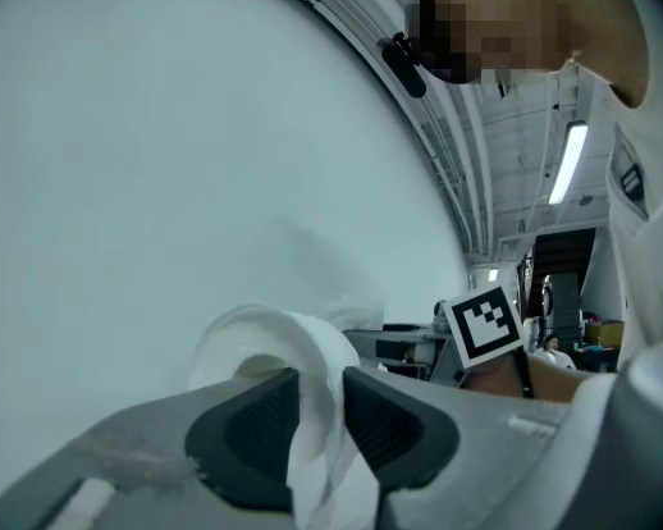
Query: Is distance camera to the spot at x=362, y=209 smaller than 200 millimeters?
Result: No
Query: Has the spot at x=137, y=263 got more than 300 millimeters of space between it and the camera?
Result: No
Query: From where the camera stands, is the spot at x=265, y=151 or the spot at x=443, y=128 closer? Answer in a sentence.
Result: Of the spot at x=265, y=151 and the spot at x=443, y=128, nearest the camera position is the spot at x=265, y=151.
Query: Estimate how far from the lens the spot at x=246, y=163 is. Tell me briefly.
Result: The spot at x=246, y=163 sits 279 millimeters from the camera.
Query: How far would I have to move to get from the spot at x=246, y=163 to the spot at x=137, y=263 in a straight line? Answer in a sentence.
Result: The estimated distance from the spot at x=137, y=263 to the spot at x=246, y=163 is 223 millimeters.
